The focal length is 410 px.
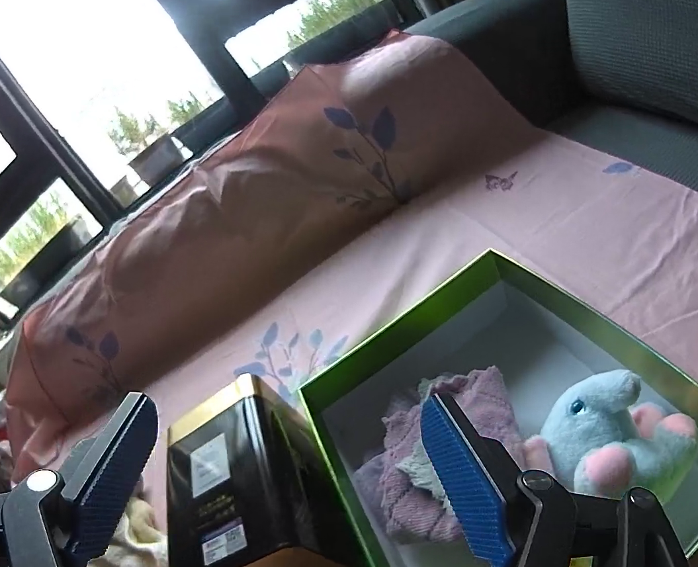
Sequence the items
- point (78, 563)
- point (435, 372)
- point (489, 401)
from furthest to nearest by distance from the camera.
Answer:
point (435, 372) → point (489, 401) → point (78, 563)

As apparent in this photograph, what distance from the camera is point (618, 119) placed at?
507mm

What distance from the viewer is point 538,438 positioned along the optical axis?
7.86 inches

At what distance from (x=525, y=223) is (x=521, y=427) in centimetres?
25.4

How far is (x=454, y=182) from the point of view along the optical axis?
0.58 metres

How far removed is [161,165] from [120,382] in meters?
0.86

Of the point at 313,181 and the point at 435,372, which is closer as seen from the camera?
the point at 435,372

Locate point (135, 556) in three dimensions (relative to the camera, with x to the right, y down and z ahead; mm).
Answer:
(-213, 291, 314)

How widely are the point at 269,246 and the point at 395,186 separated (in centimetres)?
21.2

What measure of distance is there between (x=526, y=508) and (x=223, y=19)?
1.31m

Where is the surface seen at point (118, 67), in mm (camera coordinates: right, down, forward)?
(-700, -693, 1002)

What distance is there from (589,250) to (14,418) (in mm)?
969

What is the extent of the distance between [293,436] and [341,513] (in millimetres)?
64

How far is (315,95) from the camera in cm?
57.5

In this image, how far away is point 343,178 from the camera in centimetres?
59.6

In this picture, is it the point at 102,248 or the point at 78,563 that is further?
the point at 102,248

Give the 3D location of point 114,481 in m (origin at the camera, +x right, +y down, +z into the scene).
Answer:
(-0.052, 0.045, 0.073)

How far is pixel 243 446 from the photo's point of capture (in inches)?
9.04

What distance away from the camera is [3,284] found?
1118mm

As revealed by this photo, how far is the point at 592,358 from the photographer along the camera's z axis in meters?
0.26

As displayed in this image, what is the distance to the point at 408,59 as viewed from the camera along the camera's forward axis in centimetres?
58.1

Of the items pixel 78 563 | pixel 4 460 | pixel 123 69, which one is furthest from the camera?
pixel 123 69

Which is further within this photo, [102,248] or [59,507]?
[102,248]
